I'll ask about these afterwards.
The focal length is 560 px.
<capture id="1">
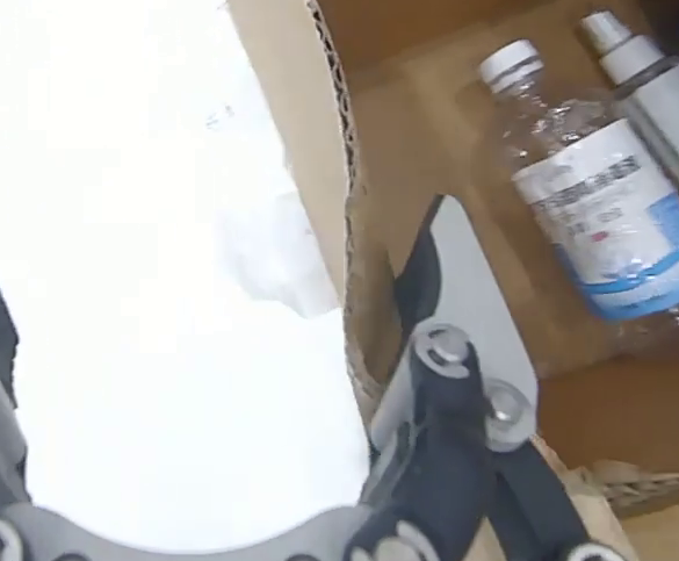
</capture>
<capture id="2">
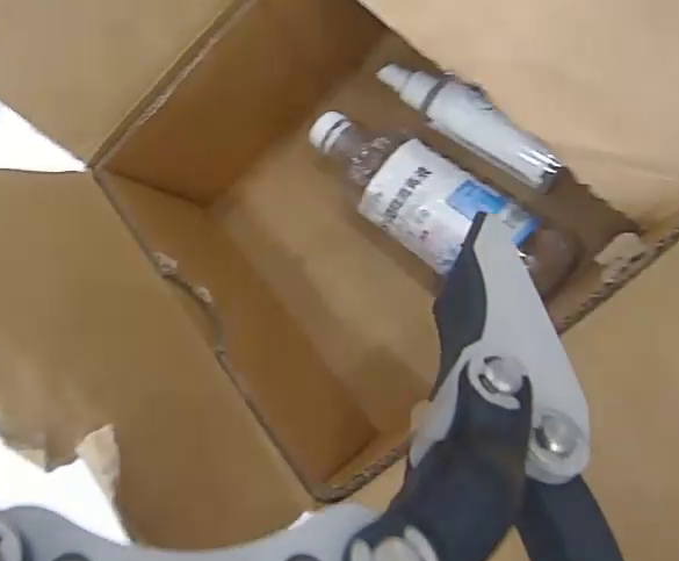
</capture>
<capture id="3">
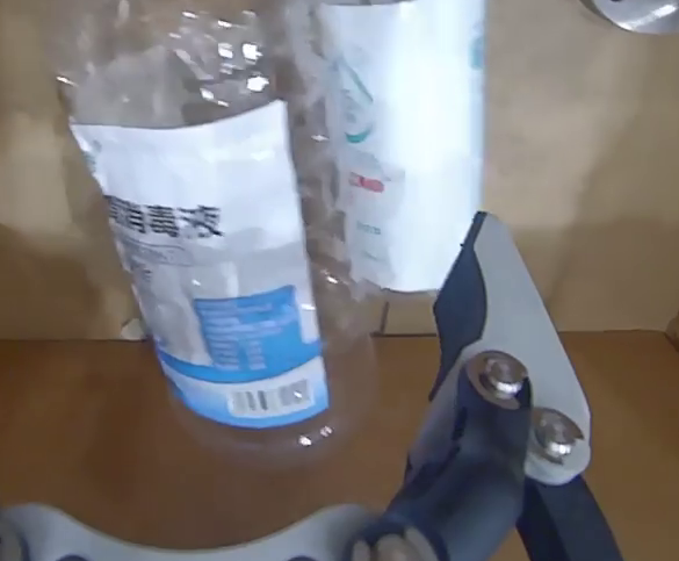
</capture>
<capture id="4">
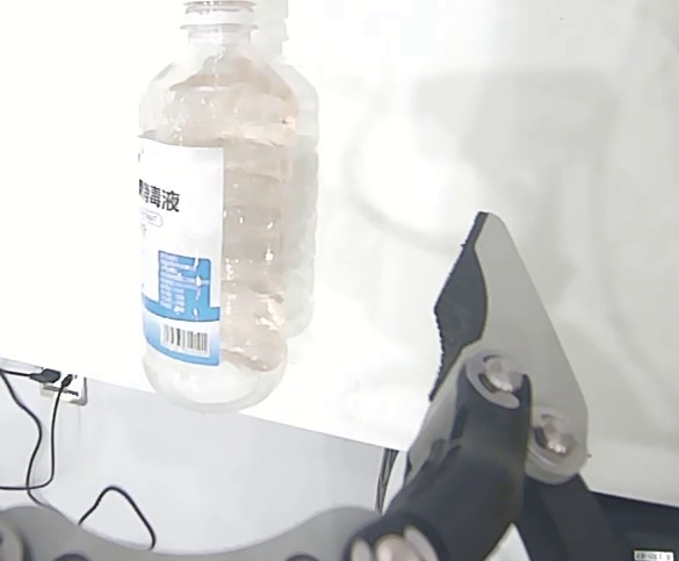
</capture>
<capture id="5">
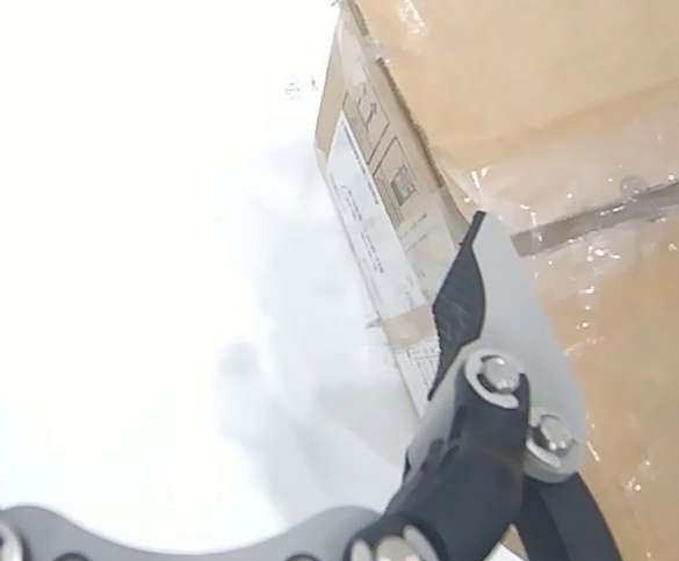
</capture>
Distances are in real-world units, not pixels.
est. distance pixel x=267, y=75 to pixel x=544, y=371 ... 33.1 centimeters
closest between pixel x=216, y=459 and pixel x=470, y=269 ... pixel x=470, y=269
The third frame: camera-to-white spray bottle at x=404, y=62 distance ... 13.1 centimeters
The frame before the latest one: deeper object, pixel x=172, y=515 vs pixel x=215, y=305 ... pixel x=172, y=515
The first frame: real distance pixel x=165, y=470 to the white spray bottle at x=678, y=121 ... 38.0 centimeters
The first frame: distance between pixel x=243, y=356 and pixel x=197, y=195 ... 11.7 centimeters
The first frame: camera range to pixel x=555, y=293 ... 37.6 centimeters
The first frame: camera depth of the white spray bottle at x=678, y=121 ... 33.6 centimeters
